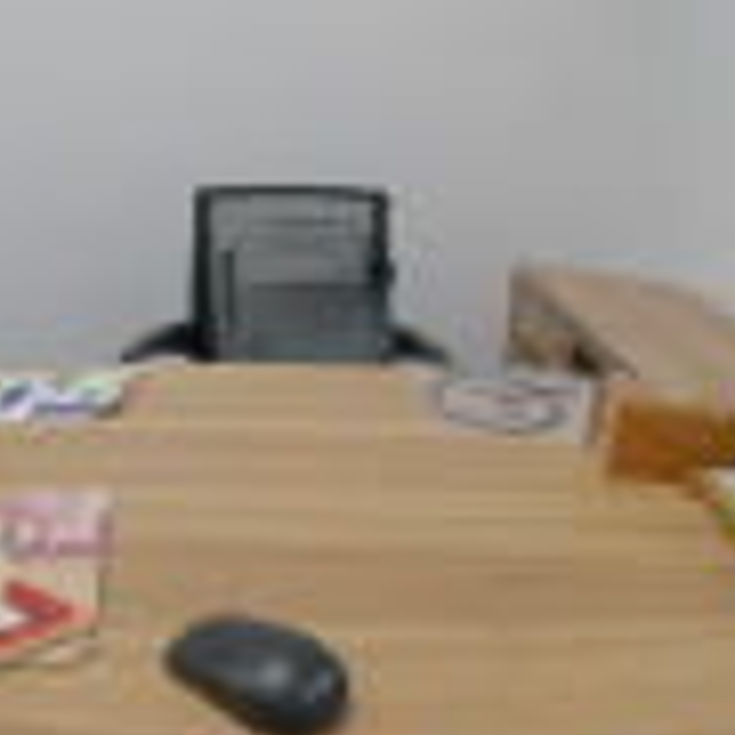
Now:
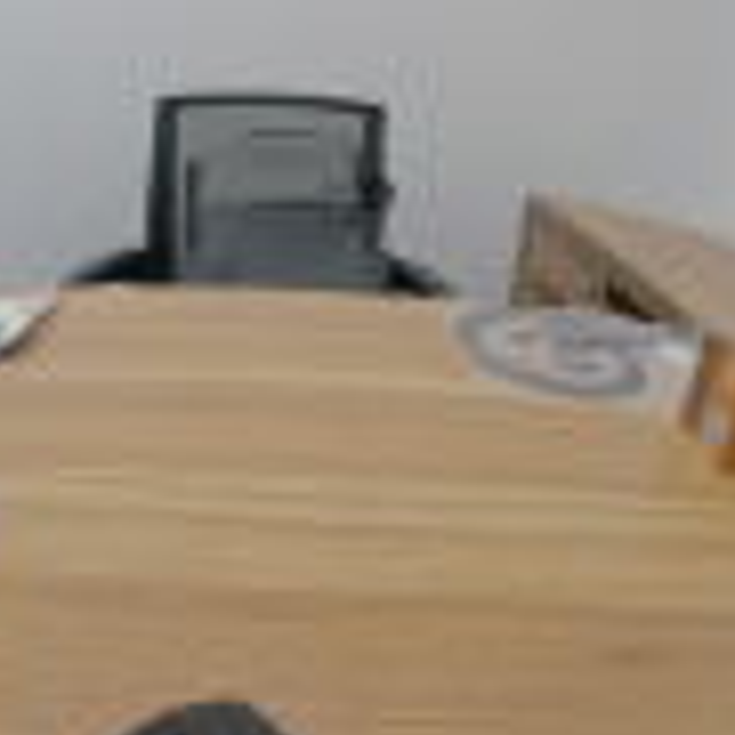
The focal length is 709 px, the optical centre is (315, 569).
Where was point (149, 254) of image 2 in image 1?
[194, 328]
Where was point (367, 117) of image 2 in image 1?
[374, 204]
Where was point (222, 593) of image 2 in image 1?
[260, 548]
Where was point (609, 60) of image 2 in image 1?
[591, 131]
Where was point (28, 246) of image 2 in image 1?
[82, 317]
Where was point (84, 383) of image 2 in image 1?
[166, 433]
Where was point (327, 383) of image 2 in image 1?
[328, 431]
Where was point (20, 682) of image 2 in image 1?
[147, 590]
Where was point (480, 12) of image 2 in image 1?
[473, 95]
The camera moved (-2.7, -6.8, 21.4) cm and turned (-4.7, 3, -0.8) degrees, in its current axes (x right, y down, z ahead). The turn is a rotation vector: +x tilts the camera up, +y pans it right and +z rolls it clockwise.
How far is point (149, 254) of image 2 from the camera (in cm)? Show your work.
Match in image 1: (194, 328)
Lens distortion: too large to triangulate
Estimated depth ≈ 115.8 cm
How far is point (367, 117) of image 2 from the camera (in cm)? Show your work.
Match in image 1: (374, 204)
Lens distortion: too large to triangulate
Estimated depth ≈ 110.1 cm
